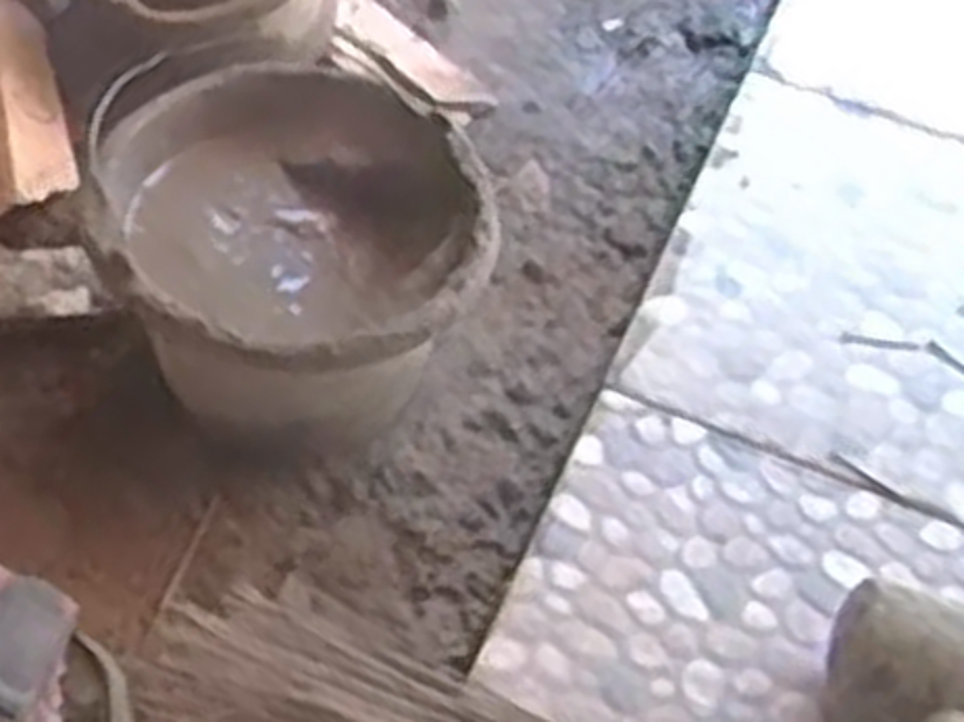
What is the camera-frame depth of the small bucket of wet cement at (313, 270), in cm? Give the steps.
Edges: (81, 232), (500, 232)
Actual size parallel to the image plane ≈ 25.7 cm
Apparent size = 500 - 81 = 419 px
Focal length ≈ 1610 px
Distance = focal length × actual size / apparent size = 1610 × 25.7 / 419 = 98.8 cm
